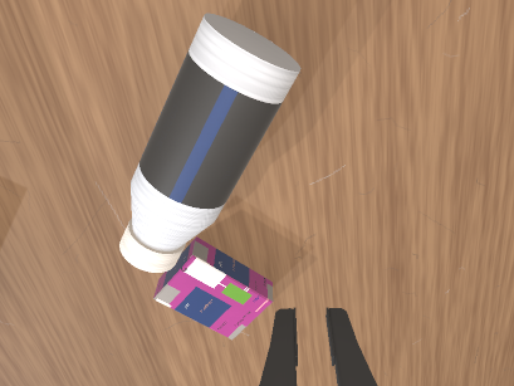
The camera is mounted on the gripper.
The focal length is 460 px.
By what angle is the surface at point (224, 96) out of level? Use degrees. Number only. 7
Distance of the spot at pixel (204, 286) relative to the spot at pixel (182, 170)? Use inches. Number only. 3.5
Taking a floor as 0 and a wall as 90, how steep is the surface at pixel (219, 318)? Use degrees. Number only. 0
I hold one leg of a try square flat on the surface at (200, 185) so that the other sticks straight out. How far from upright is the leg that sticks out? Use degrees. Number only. 13
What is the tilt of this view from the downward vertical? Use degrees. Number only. 30
